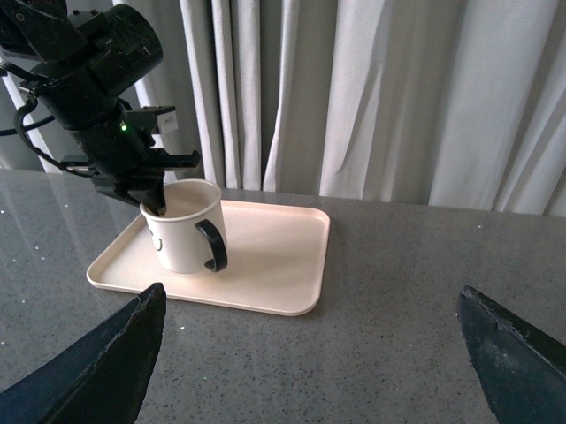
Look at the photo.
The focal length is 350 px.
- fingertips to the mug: 30.8 centimeters
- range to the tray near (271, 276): 46.2 centimeters
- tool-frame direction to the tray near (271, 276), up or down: down
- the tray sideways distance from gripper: 2.4 centimeters to the left
